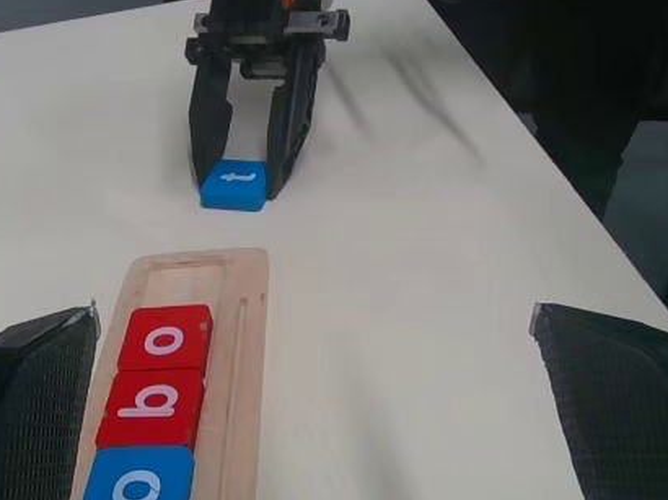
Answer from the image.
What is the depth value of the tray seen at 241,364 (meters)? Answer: 0.244 m
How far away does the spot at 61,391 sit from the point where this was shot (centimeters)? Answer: 8.4 cm
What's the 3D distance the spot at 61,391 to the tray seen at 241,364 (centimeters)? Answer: 16.2 cm
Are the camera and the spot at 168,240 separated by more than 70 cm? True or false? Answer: false
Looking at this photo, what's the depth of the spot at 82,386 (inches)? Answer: 3.7 in
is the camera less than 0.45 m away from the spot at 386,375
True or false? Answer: true
